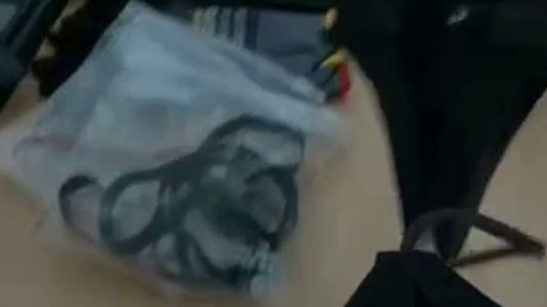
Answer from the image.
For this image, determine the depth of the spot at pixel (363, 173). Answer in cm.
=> 40.4 centimetres
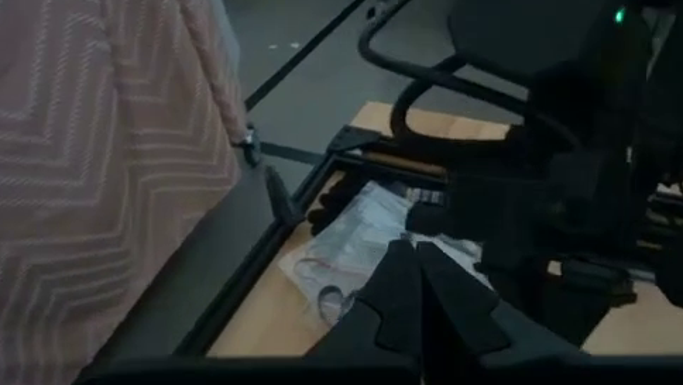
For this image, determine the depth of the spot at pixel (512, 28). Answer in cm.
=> 16.7 centimetres
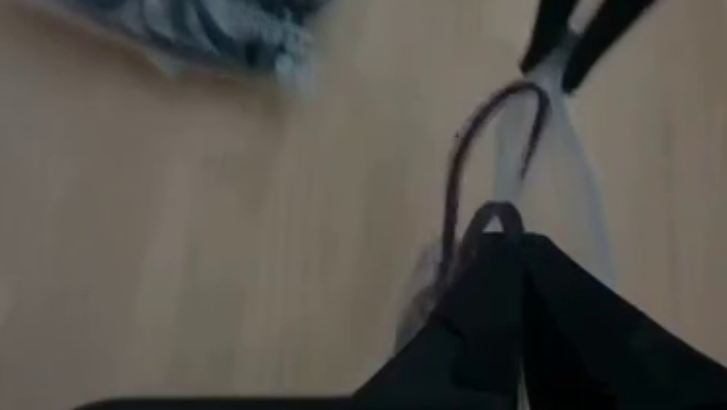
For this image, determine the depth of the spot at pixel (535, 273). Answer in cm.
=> 8.7 centimetres
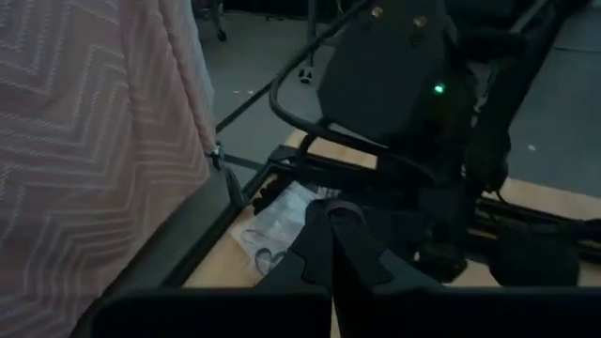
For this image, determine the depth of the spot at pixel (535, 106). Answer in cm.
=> 260.9 centimetres
